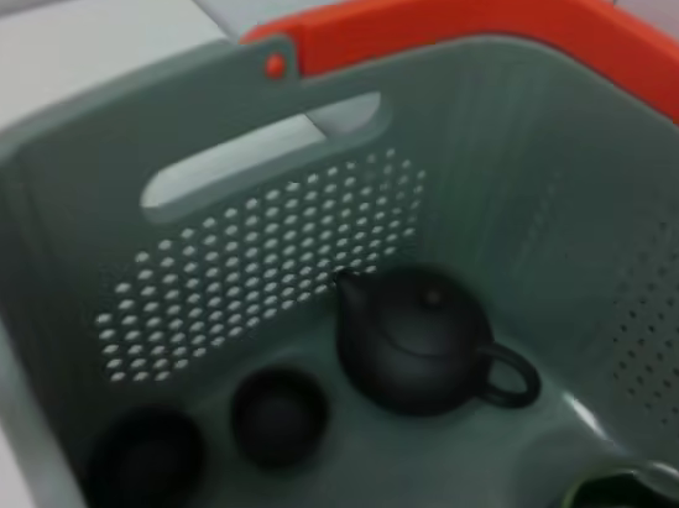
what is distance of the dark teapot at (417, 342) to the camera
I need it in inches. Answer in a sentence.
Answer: The camera is separated from the dark teapot at (417, 342) by 13.9 in.
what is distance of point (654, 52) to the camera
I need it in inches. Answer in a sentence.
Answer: The camera is separated from point (654, 52) by 11.0 in.
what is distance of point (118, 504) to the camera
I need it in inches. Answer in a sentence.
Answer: The camera is separated from point (118, 504) by 13.2 in.
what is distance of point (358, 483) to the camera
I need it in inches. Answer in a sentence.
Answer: The camera is separated from point (358, 483) by 14.1 in.
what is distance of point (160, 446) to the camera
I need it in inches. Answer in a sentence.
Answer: The camera is separated from point (160, 446) by 13.8 in.
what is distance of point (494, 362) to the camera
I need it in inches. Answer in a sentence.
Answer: The camera is separated from point (494, 362) by 15.8 in.
